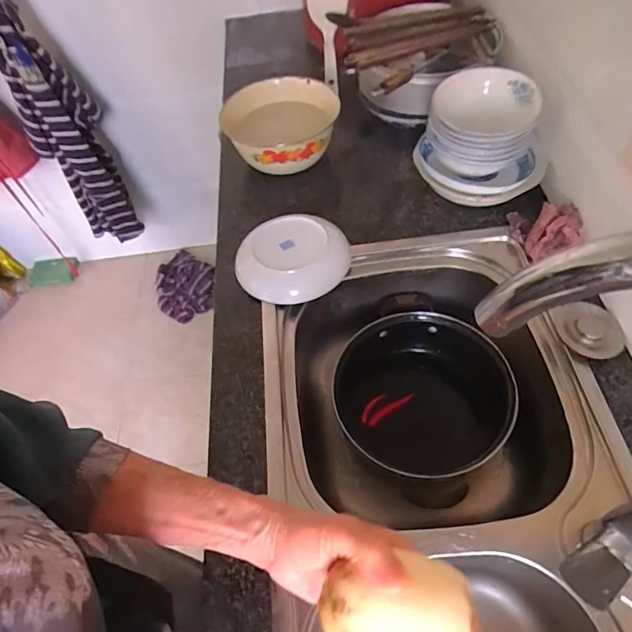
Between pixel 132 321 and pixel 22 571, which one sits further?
pixel 132 321

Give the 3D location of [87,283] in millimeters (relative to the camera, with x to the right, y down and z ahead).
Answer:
(-847, -114, 1652)

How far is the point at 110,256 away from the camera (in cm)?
172.7

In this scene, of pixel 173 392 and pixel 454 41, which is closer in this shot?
pixel 454 41

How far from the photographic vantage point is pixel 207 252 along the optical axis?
66.45 inches

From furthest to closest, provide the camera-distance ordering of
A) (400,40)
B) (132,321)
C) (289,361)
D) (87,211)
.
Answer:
1. (132,321)
2. (87,211)
3. (400,40)
4. (289,361)

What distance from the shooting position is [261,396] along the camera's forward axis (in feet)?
1.852

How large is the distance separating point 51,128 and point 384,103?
0.900 metres

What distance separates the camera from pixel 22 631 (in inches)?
7.21

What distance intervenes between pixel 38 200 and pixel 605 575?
68.28 inches

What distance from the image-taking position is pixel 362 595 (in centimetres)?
23.6

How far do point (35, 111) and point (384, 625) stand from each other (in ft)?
4.540

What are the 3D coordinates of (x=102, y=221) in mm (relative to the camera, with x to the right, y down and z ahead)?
(-656, -286, 1389)

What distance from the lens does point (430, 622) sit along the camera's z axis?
22.3 cm

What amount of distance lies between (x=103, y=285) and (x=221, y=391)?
1.291 metres

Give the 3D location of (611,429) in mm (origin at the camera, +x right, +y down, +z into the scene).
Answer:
(348, 134, 505)

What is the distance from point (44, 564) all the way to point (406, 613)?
0.610ft

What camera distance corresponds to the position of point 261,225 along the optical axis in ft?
2.344

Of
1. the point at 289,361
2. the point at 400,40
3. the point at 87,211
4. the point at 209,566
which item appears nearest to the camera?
the point at 209,566

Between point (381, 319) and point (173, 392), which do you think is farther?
point (173, 392)

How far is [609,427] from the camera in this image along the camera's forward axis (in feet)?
1.666

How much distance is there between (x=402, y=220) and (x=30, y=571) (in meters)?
0.671

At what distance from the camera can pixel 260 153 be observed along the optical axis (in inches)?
29.50
